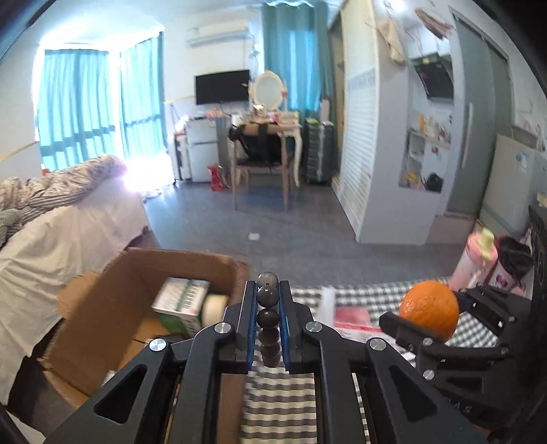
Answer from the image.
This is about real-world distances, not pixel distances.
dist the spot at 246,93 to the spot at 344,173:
151 cm
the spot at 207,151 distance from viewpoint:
224 cm
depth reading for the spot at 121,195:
116 cm
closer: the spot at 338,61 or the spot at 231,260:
The spot at 231,260
